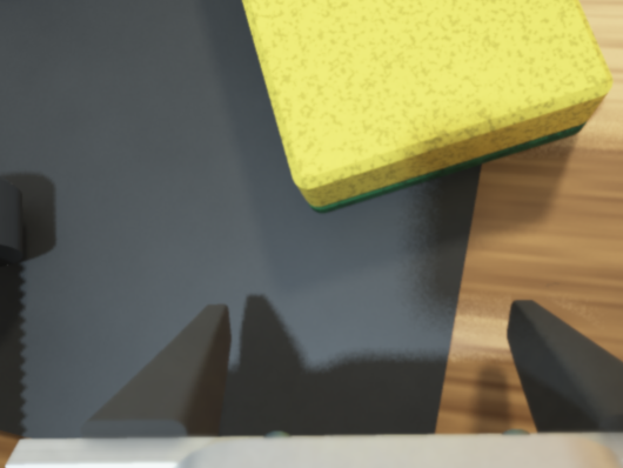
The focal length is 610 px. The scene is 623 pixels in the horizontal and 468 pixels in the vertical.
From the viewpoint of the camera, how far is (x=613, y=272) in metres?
0.15

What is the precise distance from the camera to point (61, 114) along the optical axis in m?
0.18

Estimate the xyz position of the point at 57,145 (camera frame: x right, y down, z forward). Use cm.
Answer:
(-7.4, -2.6, 17.7)

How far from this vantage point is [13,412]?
0.531 feet

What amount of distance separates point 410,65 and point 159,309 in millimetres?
89

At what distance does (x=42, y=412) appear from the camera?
16.0 centimetres

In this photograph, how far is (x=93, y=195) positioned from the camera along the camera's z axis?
0.17 metres

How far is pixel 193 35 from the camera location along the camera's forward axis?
17.7cm

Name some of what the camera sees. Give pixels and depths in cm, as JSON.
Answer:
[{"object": "sponge", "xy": [417, 67], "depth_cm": 13.6}]

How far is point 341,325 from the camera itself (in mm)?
153

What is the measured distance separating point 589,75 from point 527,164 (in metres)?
0.03

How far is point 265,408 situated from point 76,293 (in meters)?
0.06

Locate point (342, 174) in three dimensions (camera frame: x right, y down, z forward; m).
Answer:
(0.007, -0.013, 0.135)

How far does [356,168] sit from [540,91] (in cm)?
4.3

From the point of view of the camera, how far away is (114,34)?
0.596ft
